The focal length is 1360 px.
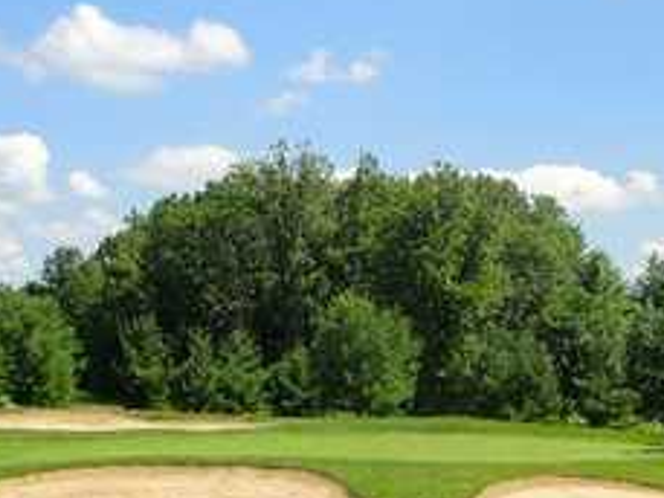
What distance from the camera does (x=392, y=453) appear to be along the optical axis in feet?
105

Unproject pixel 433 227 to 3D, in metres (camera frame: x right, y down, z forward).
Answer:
(5.10, -1.09, 68.25)

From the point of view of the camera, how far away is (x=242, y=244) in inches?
2904

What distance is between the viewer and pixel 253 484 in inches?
1029

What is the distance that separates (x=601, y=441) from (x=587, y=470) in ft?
28.8

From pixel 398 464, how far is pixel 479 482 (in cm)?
215

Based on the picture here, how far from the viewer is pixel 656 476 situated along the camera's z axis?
90.7 ft

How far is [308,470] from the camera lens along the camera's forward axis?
26410 millimetres

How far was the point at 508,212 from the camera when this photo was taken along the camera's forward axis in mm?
73319

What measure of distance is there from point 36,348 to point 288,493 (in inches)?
1790

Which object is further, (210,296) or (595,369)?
(210,296)

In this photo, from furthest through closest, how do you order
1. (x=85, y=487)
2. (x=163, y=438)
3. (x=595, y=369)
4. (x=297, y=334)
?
(x=297, y=334) → (x=595, y=369) → (x=163, y=438) → (x=85, y=487)

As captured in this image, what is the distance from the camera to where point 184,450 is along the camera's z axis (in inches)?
1191

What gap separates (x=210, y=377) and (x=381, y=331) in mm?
9292

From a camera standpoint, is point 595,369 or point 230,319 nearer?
point 595,369

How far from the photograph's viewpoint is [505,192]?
261ft

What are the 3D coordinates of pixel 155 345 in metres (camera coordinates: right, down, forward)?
(-8.83, 4.85, 68.14)

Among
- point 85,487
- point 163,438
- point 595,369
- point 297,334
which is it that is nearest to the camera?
point 85,487

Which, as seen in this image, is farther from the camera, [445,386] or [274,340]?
[274,340]

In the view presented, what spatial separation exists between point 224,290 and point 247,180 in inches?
243

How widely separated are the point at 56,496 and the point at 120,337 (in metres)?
47.9

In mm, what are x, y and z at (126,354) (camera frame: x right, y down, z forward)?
(-10982, 5648, 72797)

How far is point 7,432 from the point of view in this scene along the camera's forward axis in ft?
120
